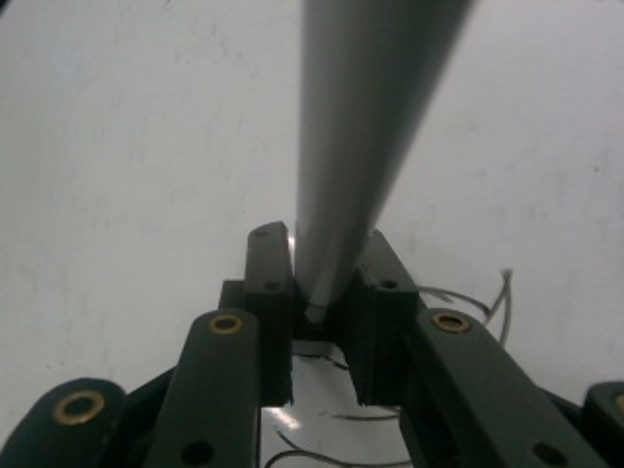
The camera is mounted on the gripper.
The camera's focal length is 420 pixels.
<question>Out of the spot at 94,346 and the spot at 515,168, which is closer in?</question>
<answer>spot at 515,168</answer>
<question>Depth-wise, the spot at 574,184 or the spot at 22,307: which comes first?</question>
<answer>spot at 574,184</answer>
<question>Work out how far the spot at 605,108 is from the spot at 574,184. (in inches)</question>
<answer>0.8</answer>
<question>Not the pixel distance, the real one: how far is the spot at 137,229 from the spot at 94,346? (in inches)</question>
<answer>1.8</answer>
